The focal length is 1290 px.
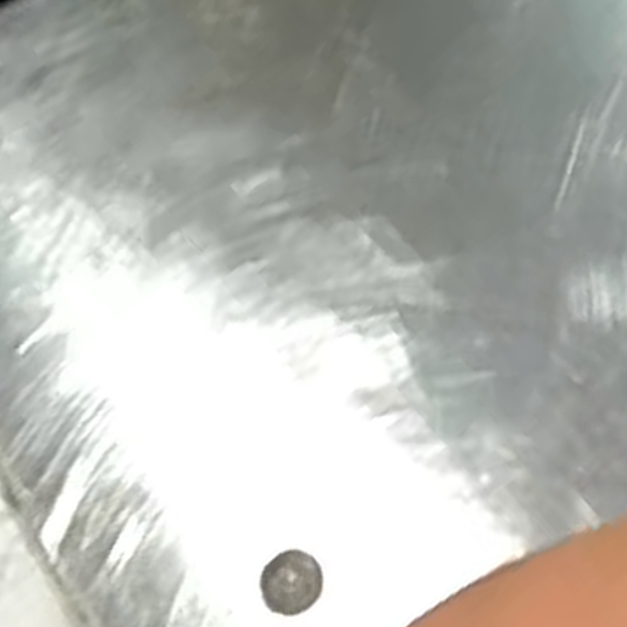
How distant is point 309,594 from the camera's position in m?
0.384

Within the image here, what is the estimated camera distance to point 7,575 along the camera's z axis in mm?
377

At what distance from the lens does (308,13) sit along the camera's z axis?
59.8 cm

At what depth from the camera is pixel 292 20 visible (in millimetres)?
595
